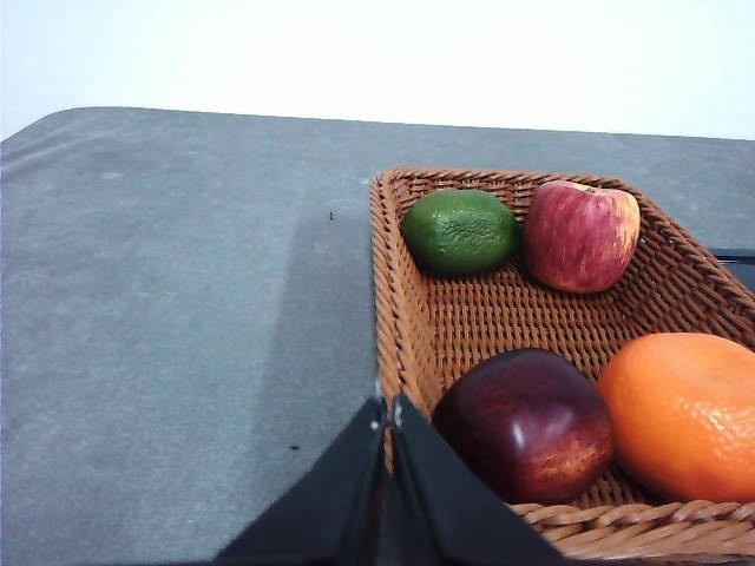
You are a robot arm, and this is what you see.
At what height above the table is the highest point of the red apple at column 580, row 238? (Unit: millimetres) 81
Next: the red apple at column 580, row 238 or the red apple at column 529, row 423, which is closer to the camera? red apple at column 529, row 423
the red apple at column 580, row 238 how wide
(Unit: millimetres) 68
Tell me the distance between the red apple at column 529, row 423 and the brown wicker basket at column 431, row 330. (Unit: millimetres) 132
